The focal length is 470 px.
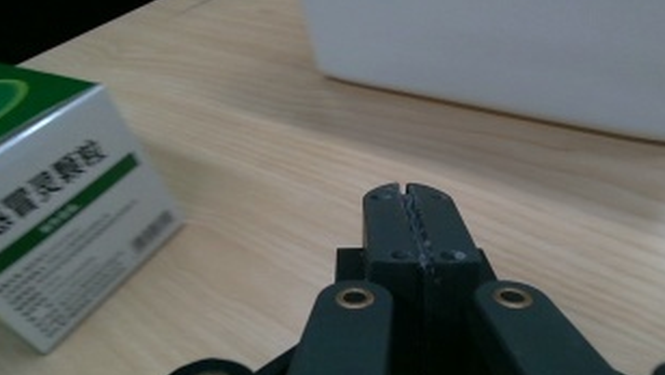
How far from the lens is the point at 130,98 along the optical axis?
1.134 feet

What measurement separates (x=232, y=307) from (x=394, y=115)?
0.450 ft

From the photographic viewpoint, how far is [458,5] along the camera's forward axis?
20.9 centimetres

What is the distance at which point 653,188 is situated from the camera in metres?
0.180

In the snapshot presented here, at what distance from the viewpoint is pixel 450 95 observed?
246mm

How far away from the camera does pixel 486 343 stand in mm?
65

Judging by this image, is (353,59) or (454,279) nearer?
(454,279)

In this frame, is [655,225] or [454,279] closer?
[454,279]

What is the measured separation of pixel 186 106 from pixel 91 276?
0.510ft

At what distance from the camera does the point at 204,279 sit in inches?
7.65

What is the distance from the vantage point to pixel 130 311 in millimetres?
189

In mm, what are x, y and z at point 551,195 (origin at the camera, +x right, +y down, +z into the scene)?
(91, 3, 189)

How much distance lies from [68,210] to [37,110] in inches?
1.41

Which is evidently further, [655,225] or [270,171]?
[270,171]

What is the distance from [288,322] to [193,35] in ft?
1.075

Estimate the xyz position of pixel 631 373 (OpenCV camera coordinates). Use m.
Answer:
(0.087, 0.054, 0.129)

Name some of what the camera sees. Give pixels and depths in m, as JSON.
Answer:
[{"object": "box", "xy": [26, 192], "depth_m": 0.163}]

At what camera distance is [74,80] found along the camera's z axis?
18.5 centimetres
